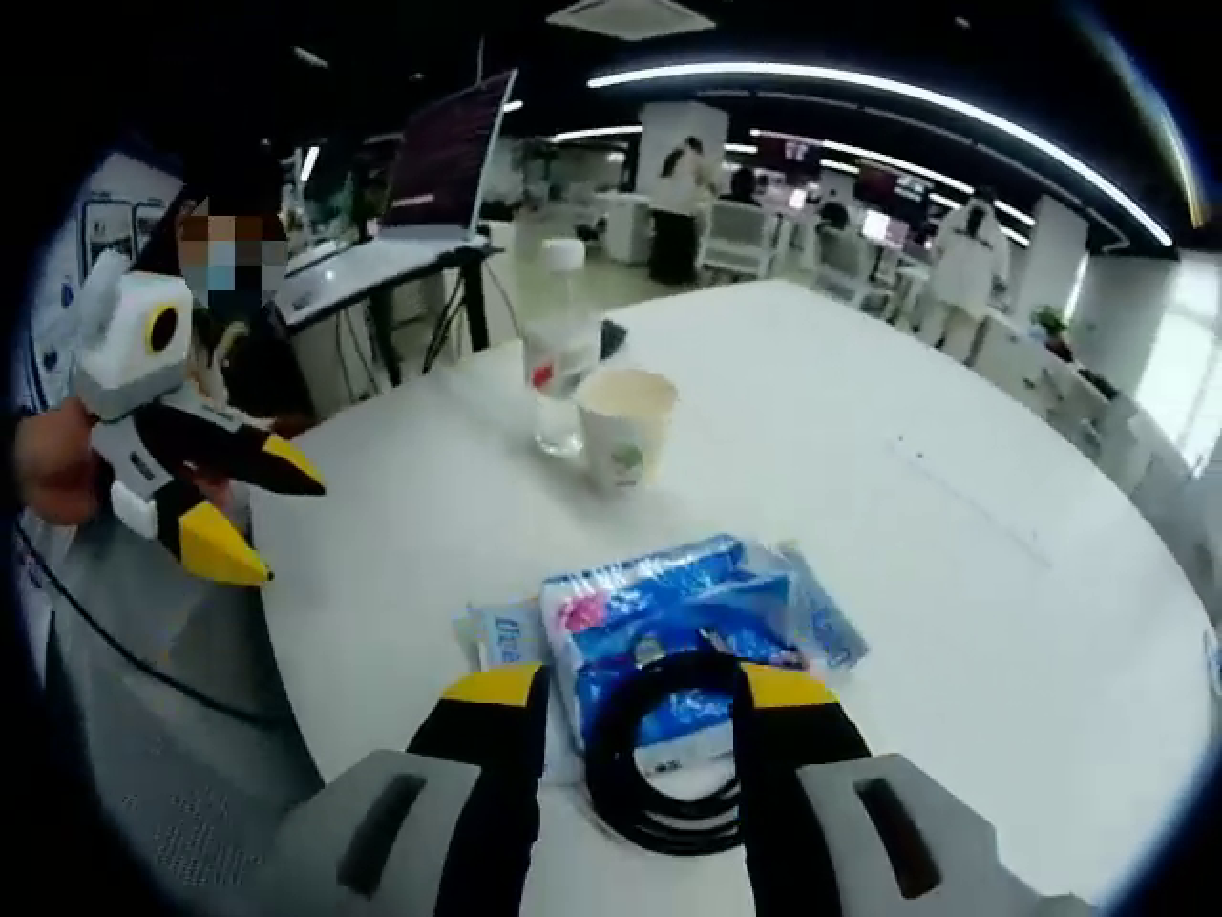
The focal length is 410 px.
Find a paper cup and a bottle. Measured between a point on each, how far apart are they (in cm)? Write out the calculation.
Paper cup: at (625, 434), depth ≈ 26.6 cm
Bottle: at (558, 342), depth ≈ 27.5 cm
Gap across the image ≈ 8.3 cm
Depth gap = 27.5 − 26.6 = 0.9 cm
Total distance = √(gap across the image² + depth gap²) = √(8.3² + 0.9²) = 8.3 cm
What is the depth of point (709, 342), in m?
0.558
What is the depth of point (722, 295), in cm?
75.2
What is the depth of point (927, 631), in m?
0.228
